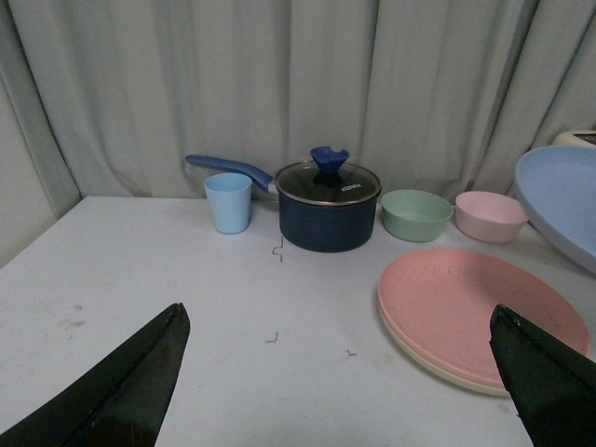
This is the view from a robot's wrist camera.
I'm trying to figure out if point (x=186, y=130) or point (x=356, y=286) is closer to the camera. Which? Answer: point (x=356, y=286)
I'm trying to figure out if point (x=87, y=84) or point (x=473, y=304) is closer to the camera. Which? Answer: point (x=473, y=304)
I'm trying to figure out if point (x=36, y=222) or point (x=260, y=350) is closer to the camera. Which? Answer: point (x=260, y=350)
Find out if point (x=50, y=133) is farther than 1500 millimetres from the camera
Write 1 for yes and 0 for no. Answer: 0
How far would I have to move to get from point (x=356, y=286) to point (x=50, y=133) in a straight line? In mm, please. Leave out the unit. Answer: 567
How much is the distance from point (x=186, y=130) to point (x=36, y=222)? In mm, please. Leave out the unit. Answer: 291
